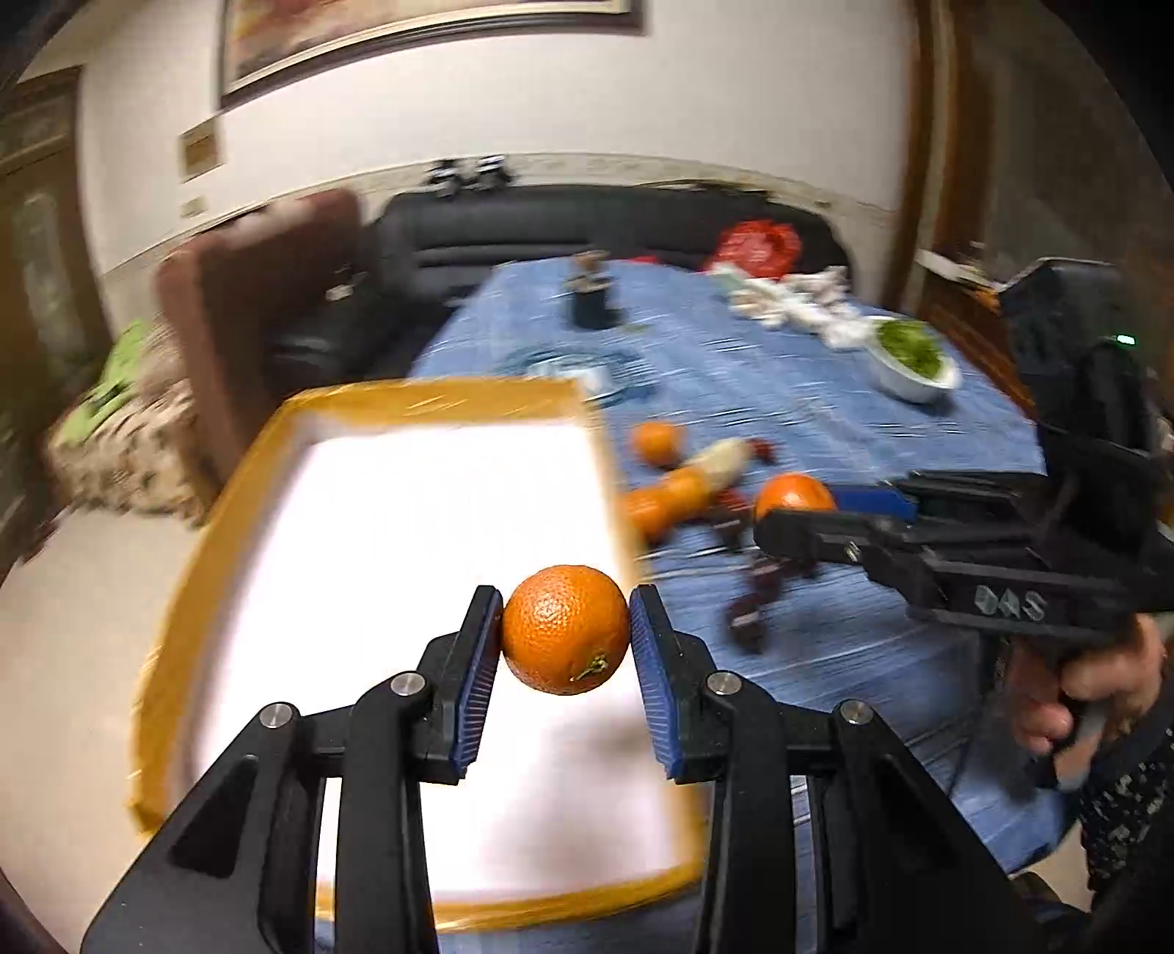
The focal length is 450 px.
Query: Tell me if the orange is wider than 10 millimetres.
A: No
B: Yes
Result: B
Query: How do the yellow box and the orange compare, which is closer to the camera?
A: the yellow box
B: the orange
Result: B
